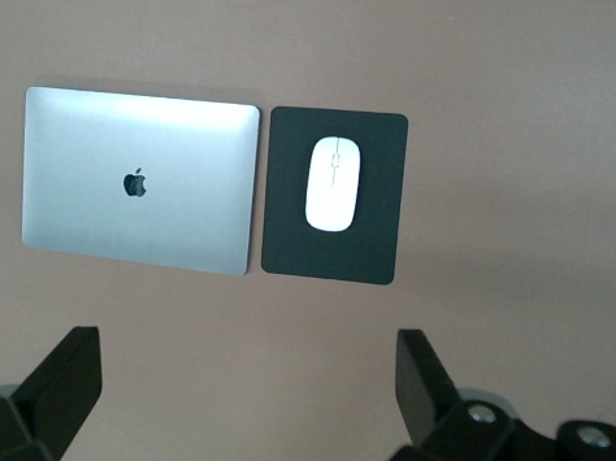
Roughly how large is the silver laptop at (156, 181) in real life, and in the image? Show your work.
True span ≈ 30.4 cm
Opposite edges: (23, 170), (253, 190)
Span in the image = sqrt((253 - 23)^2 + (190 - 170)^2) = 231 px
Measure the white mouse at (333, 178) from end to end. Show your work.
True span ≈ 11.1 cm
Opposite edges: (327, 229), (338, 138)
Span in the image = sqrt((338 - 327)^2 + (229 - 138)^2) = 92 px
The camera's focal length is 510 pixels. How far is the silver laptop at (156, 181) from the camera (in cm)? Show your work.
Distance = focal length * true span / span in the image = 510 * 30.4 / 231 = 67.1 cm
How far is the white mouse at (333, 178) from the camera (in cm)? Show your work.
Distance = focal length * true span / span in the image = 510 * 11.1 / 92 = 61.5 cm
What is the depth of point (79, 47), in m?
0.631
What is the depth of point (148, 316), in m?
0.656
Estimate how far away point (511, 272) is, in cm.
59.6
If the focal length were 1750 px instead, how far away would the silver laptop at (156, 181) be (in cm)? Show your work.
Distance = focal length * true span / span in the image = 1750 * 30.4 / 231 = 230.3 cm
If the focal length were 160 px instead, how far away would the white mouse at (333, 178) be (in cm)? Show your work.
Distance = focal length * true span / span in the image = 160 * 11.1 / 92 = 19.3 cm
